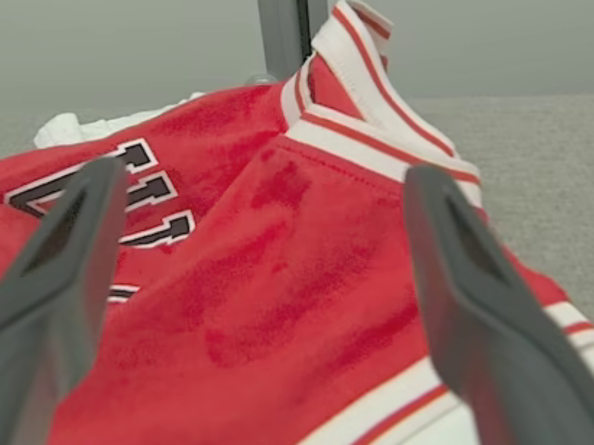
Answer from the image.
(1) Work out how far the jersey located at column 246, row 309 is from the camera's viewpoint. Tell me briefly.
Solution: 218 mm from the camera.
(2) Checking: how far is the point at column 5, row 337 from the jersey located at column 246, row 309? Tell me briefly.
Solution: They're about 144 mm apart.
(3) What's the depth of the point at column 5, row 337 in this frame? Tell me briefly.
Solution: The camera is 75 mm from the point at column 5, row 337.
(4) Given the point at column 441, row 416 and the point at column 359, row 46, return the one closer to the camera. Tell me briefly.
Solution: Pretty sure it's the point at column 441, row 416.
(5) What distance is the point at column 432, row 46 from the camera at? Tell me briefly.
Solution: Looks like 633 mm.
